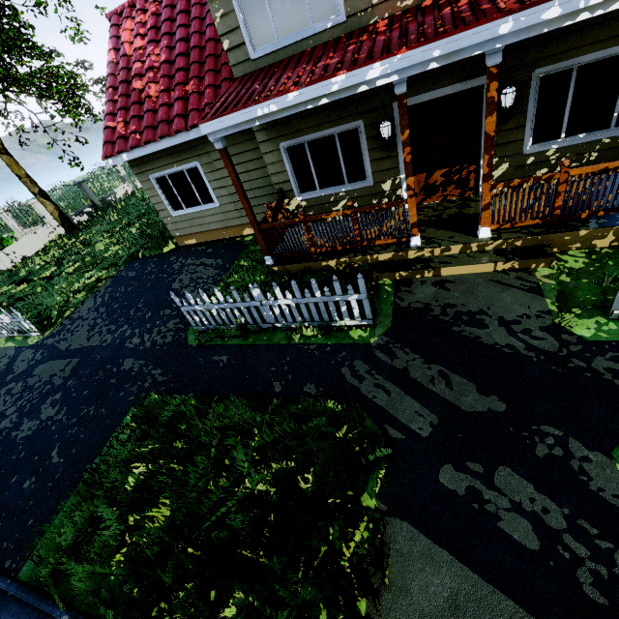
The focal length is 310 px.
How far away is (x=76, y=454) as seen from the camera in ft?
17.4

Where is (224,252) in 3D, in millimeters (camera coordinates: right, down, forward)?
(-2632, -1760, 9625)

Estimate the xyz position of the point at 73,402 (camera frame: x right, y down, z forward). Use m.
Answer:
(-4.86, 1.92, 6.36)

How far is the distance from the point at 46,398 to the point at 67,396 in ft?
1.90

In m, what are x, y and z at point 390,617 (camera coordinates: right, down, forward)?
(0.72, 2.75, 2.76)

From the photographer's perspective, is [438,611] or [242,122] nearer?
[438,611]

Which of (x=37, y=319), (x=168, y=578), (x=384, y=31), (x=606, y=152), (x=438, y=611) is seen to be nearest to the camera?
(x=438, y=611)

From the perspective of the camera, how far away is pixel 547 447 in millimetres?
3330

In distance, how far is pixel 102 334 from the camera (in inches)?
322

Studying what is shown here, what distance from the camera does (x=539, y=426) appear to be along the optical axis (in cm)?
350

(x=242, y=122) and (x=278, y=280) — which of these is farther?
(x=278, y=280)

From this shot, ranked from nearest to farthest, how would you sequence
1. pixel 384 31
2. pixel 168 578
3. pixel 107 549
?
pixel 168 578 → pixel 107 549 → pixel 384 31

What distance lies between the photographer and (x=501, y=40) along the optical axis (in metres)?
3.89

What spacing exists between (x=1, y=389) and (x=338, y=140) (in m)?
10.1

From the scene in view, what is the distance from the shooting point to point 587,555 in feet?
8.75

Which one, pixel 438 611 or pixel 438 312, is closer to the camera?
pixel 438 611

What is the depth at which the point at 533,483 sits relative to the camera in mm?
3143

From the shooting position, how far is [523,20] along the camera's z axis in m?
3.69

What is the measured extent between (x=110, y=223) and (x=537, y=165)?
18683 mm

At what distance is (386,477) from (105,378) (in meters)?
6.10

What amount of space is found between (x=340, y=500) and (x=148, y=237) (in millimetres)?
12420

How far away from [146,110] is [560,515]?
11.6 meters

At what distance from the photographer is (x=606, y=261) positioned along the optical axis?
494cm
